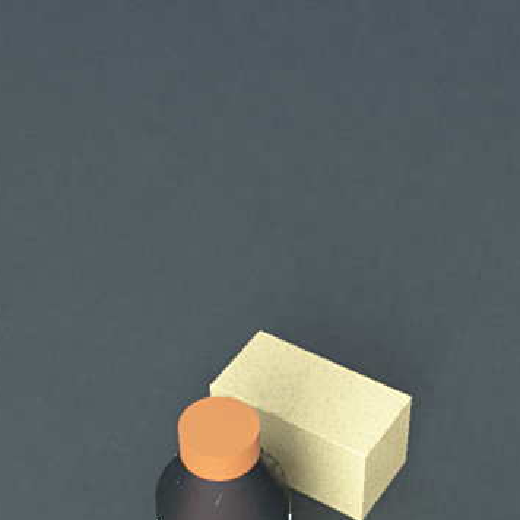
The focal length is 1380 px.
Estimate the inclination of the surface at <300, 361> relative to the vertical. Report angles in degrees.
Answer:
Roughly 90 degrees
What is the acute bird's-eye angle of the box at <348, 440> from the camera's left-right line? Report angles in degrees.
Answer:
Roughly 33 degrees
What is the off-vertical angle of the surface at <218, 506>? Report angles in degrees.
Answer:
Roughly 27 degrees
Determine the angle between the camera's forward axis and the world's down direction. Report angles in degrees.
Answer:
Roughly 48 degrees
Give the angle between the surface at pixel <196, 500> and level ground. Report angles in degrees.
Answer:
Roughly 63 degrees
